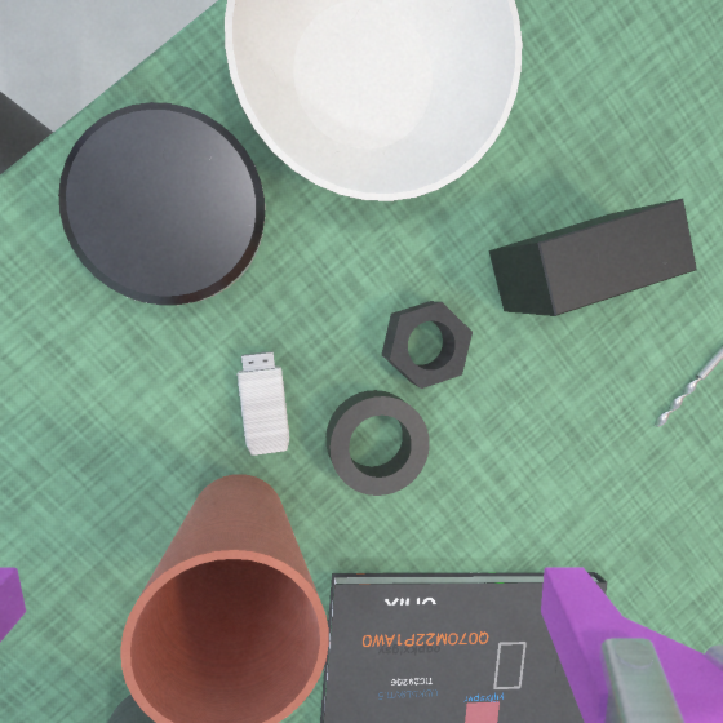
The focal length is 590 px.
Looking from the camera, how much further away is the plug at [262, 404] than the can at [162, 204]? Round it. Spell it out.
=> Four centimetres
Tell me how far into the scene the cup at [227, 615] sits, measured from the camera. Round it. Spell it out.
=> Twenty-six centimetres
The nut at [447, 354] — depth? Round it. Spell it out.
=> Thirty centimetres
From the camera, how far is the bowl at [376, 87]? Round it. Spell it out.
=> Twenty-nine centimetres
Need to know if the point at [304, 637] is further from the camera than the point at [433, 285].
=> No
